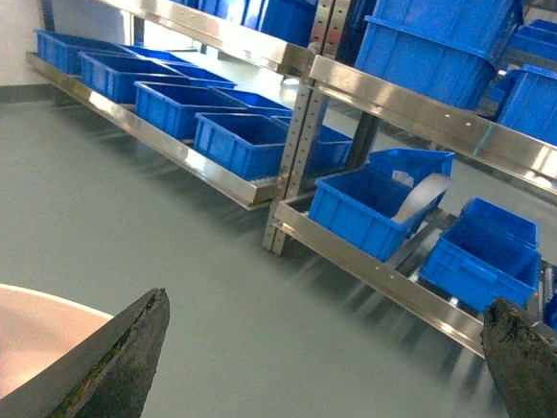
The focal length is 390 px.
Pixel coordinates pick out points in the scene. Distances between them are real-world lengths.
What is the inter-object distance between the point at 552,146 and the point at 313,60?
704 millimetres

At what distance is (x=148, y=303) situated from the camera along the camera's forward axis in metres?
0.101

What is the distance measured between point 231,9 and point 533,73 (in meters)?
0.972

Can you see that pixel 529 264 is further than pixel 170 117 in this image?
No

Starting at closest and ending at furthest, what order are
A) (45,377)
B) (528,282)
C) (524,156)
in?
(45,377) < (524,156) < (528,282)

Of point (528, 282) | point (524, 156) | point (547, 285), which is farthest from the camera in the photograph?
point (547, 285)

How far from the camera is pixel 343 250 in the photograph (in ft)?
4.455

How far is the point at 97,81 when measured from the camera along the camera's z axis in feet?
6.818

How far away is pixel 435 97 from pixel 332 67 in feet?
1.051

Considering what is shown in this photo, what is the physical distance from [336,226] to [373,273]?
0.683 ft

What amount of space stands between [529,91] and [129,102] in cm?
182.6

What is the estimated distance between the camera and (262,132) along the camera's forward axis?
6.752 feet

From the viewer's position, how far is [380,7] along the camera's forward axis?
108.9cm

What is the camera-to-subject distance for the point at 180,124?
69.47 inches

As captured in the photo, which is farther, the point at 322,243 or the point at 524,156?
the point at 322,243

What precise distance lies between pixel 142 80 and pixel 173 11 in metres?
0.657

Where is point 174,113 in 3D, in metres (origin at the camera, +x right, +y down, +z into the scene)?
(-0.465, -0.429, 1.754)

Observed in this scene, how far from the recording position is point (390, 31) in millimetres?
1084

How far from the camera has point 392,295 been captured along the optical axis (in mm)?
1275

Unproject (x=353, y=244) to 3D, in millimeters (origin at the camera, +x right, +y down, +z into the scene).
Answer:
(262, 127, 1339)

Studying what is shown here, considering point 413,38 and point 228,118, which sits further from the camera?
point 228,118

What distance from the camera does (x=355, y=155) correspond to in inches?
81.87

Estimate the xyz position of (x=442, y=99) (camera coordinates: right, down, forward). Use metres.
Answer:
(0.453, -0.304, 1.054)
